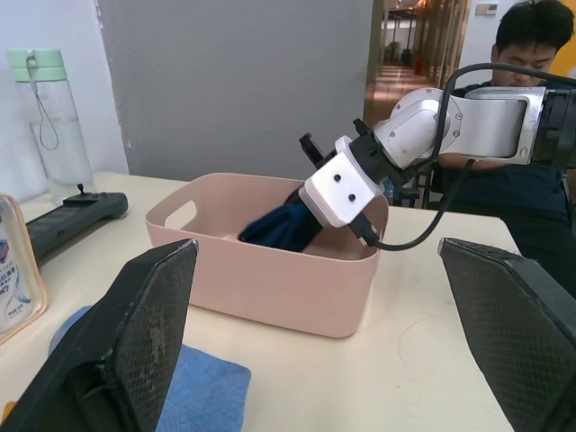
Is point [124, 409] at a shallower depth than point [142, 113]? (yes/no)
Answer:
yes
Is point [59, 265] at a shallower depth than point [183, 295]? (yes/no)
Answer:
no
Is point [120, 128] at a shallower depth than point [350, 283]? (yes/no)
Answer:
no
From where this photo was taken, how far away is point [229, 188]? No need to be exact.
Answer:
approximately 46 cm
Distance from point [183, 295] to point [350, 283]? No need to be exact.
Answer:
approximately 22 cm
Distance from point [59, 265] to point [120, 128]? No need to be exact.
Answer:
approximately 46 cm
